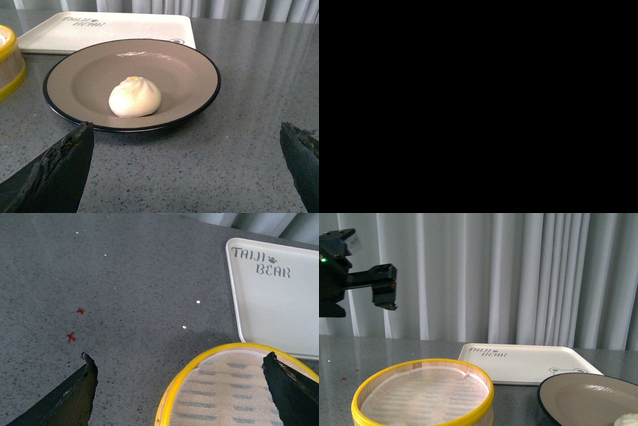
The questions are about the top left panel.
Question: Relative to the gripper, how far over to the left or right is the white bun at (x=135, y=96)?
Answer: 3.8 cm left.

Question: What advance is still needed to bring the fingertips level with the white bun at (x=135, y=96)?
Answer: Approximately 12.0 cm.

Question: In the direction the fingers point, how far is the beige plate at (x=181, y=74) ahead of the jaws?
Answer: Approximately 22.7 cm.

